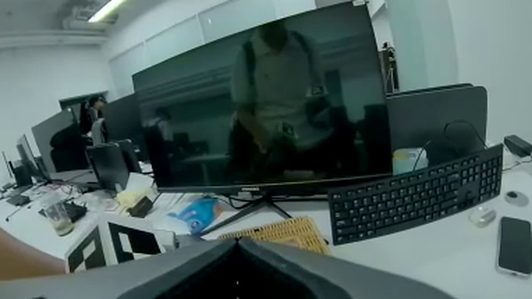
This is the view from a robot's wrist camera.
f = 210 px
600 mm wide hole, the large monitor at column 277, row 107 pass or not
Yes.
